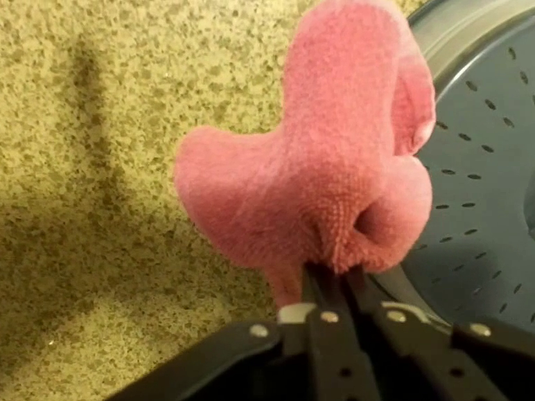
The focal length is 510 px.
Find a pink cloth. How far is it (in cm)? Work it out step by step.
Location: (305, 192)
Edges: (231, 260), (426, 64)
Span in pixels = sqrt((426 - 231)^2 + (260 - 64)^2) = 276 px
True span ≈ 8.9 cm
Depth = focal length * true span / span in pixels = 510 * 8.9 / 276 = 16.4 cm
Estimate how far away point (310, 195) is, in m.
0.15
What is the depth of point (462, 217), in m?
0.29
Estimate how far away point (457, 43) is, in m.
0.28
